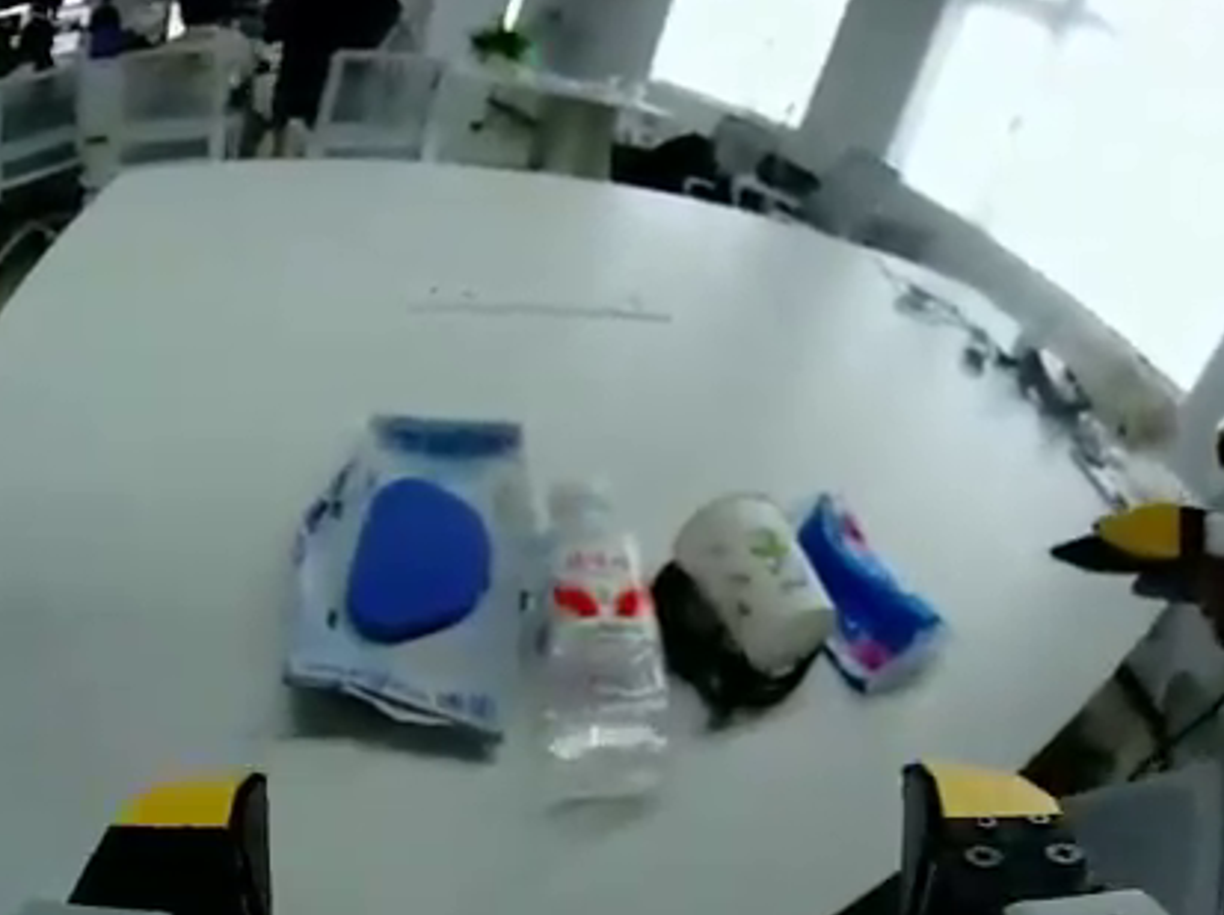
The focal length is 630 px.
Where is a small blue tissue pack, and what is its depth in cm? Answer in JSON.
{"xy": [419, 534], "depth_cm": 34.4}
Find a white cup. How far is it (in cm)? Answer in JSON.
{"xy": [739, 552], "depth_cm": 31.8}
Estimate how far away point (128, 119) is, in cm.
144.0
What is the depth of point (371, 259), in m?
0.622
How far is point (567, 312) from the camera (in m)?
0.625
